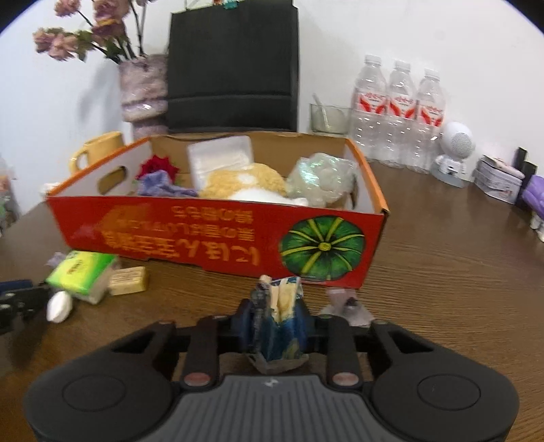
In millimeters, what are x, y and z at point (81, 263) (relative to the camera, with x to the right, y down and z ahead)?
(-175, 18, 182)

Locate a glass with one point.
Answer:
[328,117]

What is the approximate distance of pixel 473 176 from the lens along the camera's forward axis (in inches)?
17.92

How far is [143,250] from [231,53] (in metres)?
0.38

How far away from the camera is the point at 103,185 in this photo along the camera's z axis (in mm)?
283

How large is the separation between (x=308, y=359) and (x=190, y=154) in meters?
0.28

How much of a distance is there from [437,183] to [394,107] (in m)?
0.17

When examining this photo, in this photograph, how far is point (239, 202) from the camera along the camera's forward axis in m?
0.16

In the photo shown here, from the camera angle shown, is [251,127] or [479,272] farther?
[251,127]

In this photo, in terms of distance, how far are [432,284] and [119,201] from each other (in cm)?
27.9

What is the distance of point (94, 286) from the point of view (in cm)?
16.6

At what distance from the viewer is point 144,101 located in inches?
16.62

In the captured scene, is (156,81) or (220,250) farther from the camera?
(156,81)

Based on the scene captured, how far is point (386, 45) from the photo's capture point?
356 millimetres

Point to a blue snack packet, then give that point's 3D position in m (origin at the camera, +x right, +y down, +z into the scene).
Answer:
[281, 326], at (0.004, 0.040, 0.118)

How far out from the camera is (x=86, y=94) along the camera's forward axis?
535 mm

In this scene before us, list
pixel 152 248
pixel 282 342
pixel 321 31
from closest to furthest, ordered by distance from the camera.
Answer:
pixel 282 342 < pixel 152 248 < pixel 321 31

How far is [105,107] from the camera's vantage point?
557mm

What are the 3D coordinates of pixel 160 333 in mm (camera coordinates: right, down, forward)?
(-39, 31, 78)
